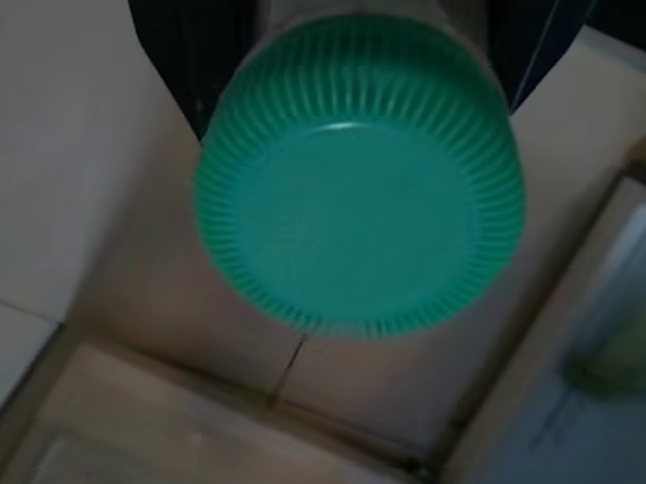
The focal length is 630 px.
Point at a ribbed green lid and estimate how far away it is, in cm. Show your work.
Location: (359, 198)
Edge pixels: (197, 175), (521, 175)
Span in the image = 521 - 197 = 324 px
Real span ≈ 3.4 cm
Depth = focal length · real span / span in the image = 630 · 3.4 / 324 = 6.6 cm
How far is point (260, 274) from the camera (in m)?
0.071
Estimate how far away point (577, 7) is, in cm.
7.2
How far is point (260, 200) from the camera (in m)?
0.065
